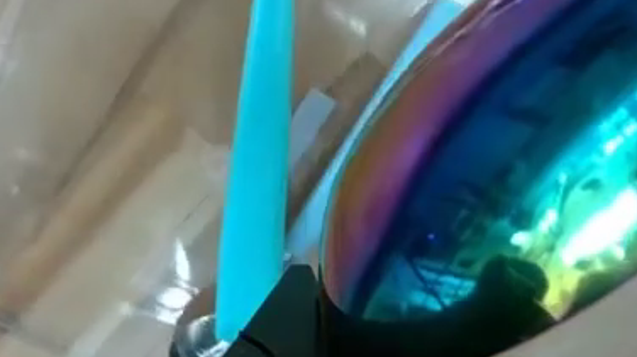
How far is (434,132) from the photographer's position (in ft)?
0.22

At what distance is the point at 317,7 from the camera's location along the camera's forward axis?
0.16 m

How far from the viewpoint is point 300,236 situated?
7.08 inches

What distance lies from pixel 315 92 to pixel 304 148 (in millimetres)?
18

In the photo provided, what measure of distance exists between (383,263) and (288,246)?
0.11 metres

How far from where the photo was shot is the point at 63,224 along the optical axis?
175mm

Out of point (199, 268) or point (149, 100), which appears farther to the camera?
point (199, 268)

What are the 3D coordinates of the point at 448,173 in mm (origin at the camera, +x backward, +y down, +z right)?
(-64, -1, 15)

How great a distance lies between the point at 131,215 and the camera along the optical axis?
176mm

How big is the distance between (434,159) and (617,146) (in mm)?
19

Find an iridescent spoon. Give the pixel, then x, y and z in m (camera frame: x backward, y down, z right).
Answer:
[536,171], at (-0.058, -0.001, 0.022)

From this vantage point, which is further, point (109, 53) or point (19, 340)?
point (19, 340)

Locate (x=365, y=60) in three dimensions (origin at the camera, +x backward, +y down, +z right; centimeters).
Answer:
(-16.6, -3.5, 1.3)

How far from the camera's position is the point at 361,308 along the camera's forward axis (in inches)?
2.89

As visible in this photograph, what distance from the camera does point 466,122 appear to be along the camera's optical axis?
63mm

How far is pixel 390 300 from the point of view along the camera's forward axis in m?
0.07

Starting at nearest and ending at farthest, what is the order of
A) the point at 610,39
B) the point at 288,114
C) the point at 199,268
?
the point at 610,39, the point at 288,114, the point at 199,268

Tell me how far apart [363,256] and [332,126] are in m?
0.10
